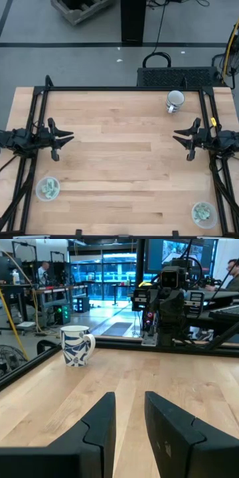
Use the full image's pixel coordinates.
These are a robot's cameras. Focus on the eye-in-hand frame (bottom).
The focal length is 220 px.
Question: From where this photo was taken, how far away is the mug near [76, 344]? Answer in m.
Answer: Roughly 0.596 meters.

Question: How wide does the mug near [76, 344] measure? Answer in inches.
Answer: Around 3.7 inches, I'd say.

